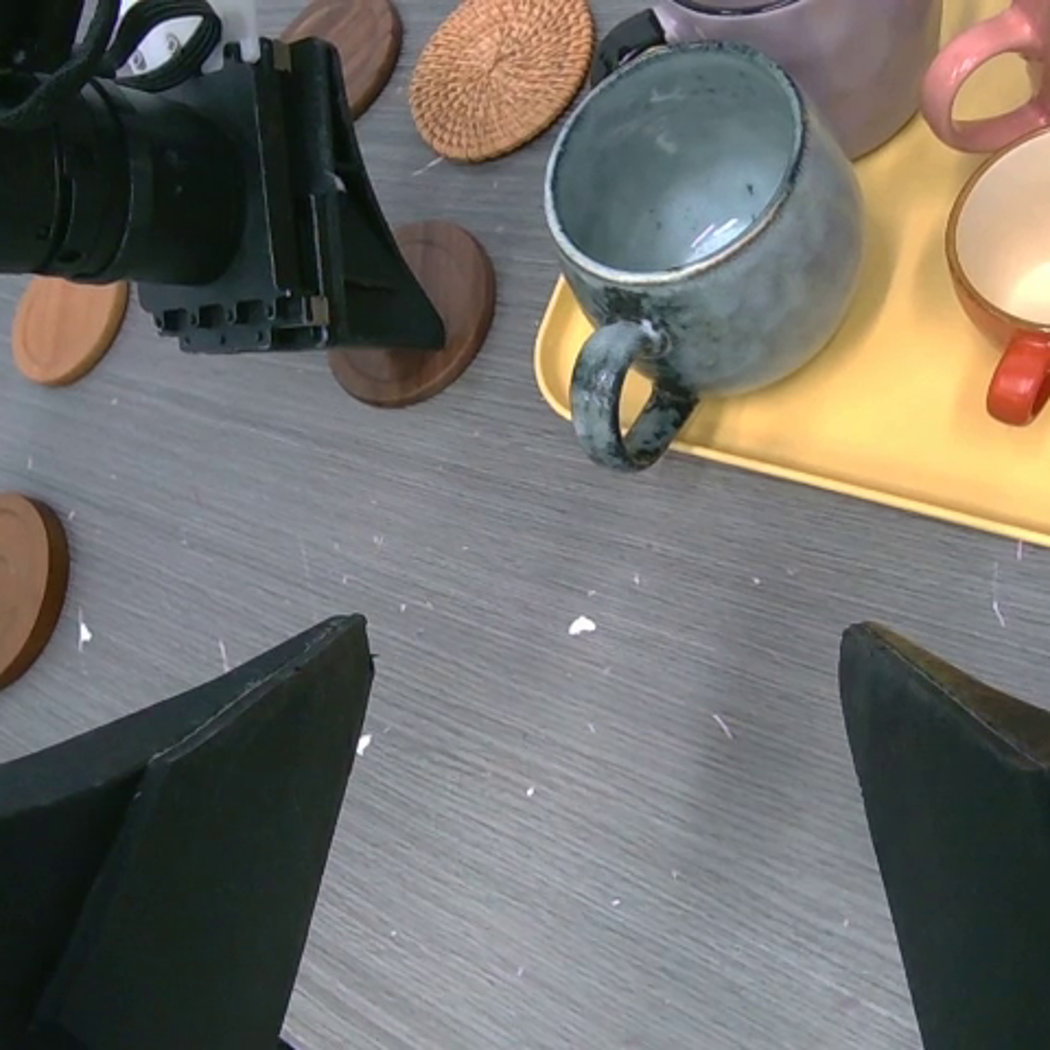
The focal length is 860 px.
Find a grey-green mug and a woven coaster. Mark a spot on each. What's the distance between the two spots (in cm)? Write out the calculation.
Grey-green mug: at (703, 222), depth ≈ 32.0 cm
Woven coaster: at (502, 75), depth ≈ 39.6 cm
Gap in the image plane ≈ 12.9 cm
Depth gap = 39.6 - 32.0 = 7.6 cm
Distance = √(gap in the image plane² + depth gap²) = √(12.9² + 7.6²) = 15.0 cm
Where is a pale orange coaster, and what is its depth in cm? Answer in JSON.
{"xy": [64, 331], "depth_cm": 49.1}
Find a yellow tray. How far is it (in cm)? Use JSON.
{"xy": [889, 449], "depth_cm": 28.8}
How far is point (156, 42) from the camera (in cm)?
27.3
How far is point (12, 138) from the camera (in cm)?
21.2
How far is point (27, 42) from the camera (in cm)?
20.0
